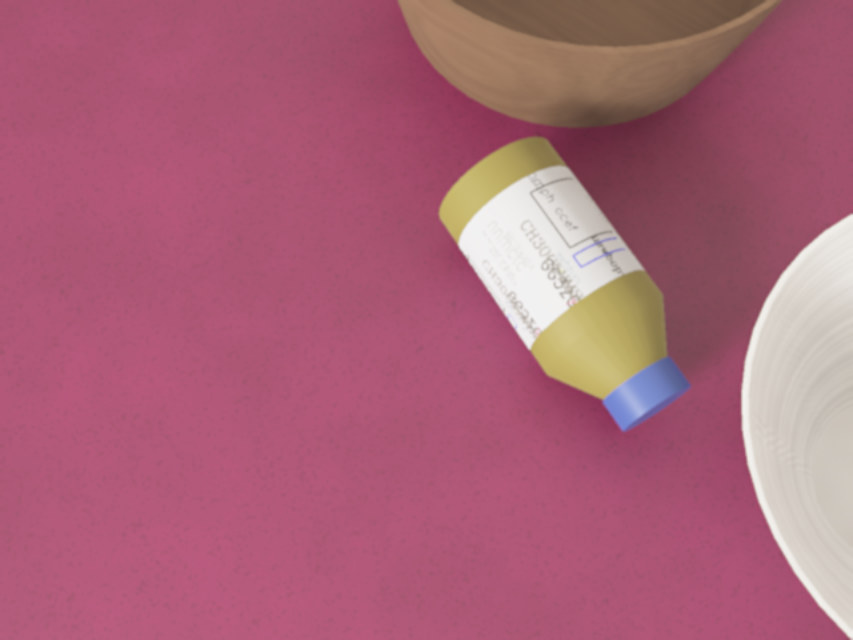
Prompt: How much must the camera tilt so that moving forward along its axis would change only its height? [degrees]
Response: About 20 degrees

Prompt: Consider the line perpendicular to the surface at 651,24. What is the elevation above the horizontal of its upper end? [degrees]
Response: About 90 degrees

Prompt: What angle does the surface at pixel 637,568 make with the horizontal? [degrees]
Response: About 0 degrees

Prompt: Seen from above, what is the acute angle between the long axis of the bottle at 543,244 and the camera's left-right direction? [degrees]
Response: About 58 degrees

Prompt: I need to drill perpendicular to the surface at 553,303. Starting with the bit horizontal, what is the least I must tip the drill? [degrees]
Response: About 53 degrees

